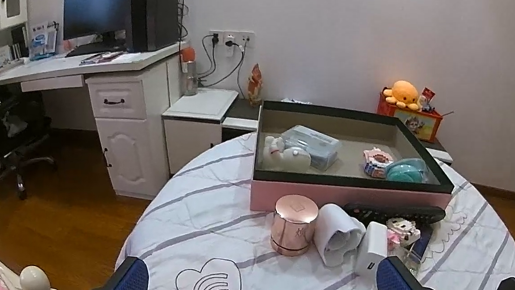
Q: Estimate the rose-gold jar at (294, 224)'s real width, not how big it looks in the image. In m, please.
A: Approximately 0.042 m.
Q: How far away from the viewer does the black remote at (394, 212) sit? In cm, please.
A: Approximately 31.0 cm.
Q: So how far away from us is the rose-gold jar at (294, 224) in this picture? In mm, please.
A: Approximately 263 mm.
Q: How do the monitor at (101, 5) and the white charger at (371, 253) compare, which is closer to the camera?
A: The white charger.
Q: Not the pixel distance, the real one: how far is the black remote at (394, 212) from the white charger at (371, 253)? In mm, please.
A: Approximately 86 mm.
